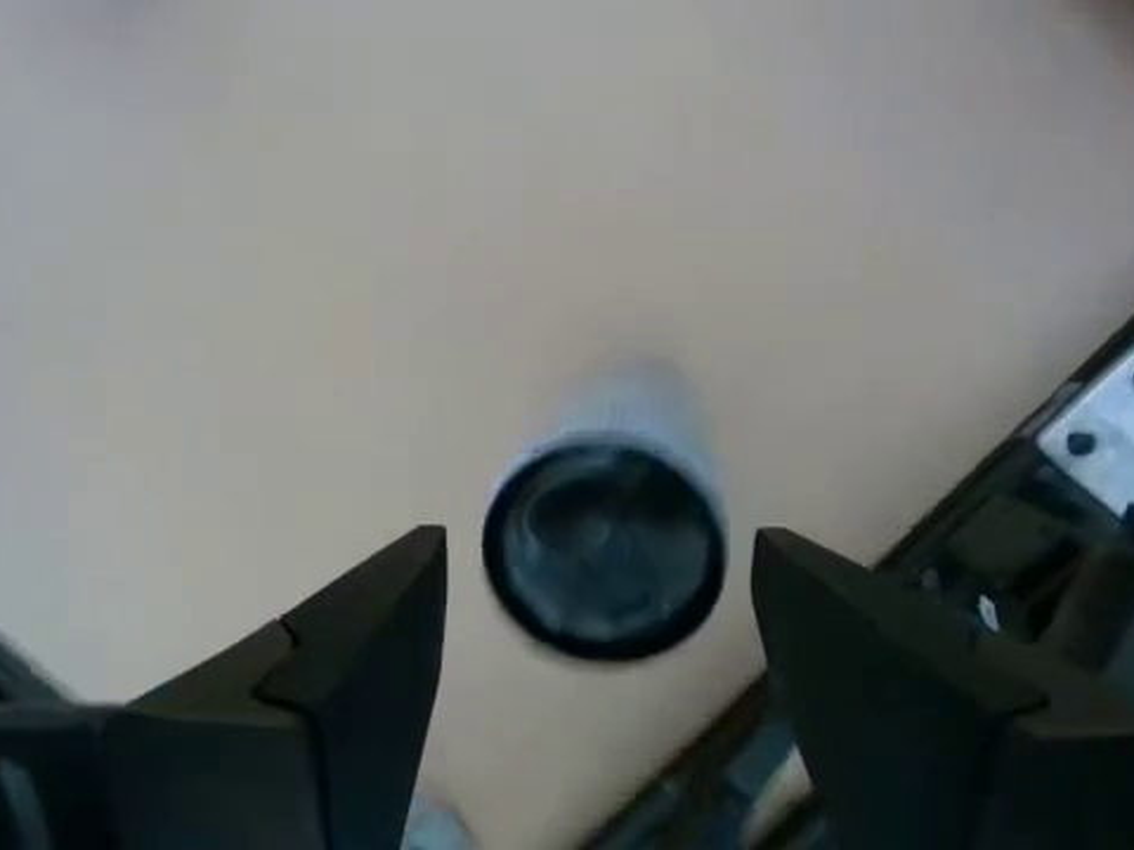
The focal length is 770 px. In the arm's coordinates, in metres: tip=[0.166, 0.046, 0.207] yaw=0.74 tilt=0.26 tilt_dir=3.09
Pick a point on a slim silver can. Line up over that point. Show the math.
Slim silver can: at (608, 541)
Going straight down, the gripper lands at: (630, 478)
Error right in the picture ~ -0.004 m
Error up in the picture ~ -0.014 m
Picture right, in the arm's axes = (cos(yaw), sin(yaw)) = (cos(0.74), sin(0.74)) = (0.738, 0.674)
Picture up, in the arm's axes = (-sin(yaw), cos(yaw)) = (-0.674, 0.738)
Move = error right * picture right + error up * picture up = -0.004 * (0.738, 0.674) + (-0.014) * (-0.674, 0.738) = (0.006, -0.013) m
Goal = tip + move = (0.166, 0.046) + (0.006, -0.013) = (0.172, 0.033) m
Length of the move = sqrt(0.006**2 + (-0.013)**2) = 0.014 m
Lined up before the move (within 0.02 m)? 0.014 < 0.02, so yes
